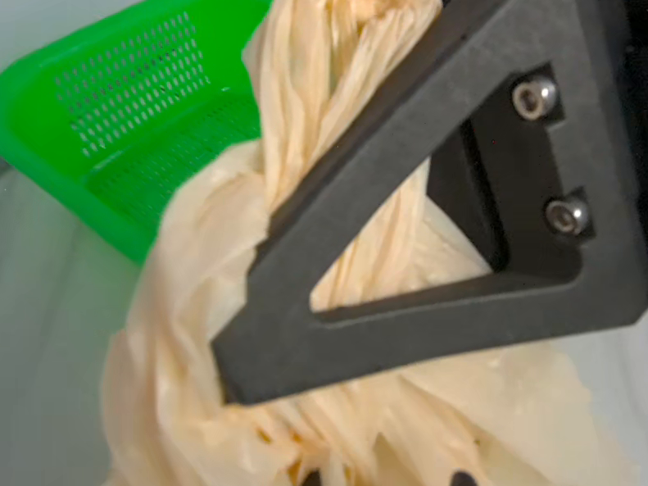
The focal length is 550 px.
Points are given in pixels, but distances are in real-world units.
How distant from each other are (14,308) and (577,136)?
423 mm

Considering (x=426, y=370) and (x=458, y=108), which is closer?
(x=458, y=108)

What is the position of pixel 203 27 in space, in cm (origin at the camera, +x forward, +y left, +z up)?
(51.7, 10.8, 18.8)

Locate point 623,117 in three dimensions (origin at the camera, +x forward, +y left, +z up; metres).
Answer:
(0.093, -0.055, 0.021)

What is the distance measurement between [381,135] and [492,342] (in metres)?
0.040

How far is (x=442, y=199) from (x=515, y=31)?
0.124 ft

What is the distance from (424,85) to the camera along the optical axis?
0.275 ft

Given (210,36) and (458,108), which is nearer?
(458,108)

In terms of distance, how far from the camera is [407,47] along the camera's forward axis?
0.302 ft

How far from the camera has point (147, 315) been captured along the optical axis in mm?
90

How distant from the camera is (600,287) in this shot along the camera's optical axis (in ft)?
0.318

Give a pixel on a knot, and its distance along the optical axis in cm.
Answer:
(166,413), 8.8 cm

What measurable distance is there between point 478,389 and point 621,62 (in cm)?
6.5

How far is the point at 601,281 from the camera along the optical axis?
0.096m

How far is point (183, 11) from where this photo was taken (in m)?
0.498

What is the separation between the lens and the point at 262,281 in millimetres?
84

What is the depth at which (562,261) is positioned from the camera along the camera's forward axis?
3.84 inches

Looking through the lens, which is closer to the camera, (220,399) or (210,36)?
(220,399)
